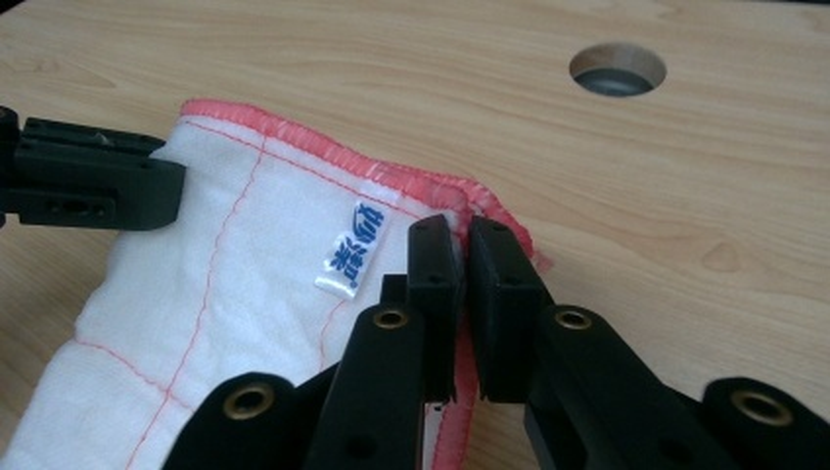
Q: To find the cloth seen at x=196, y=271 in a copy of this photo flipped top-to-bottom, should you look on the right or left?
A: Left
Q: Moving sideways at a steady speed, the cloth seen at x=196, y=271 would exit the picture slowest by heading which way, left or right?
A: Right
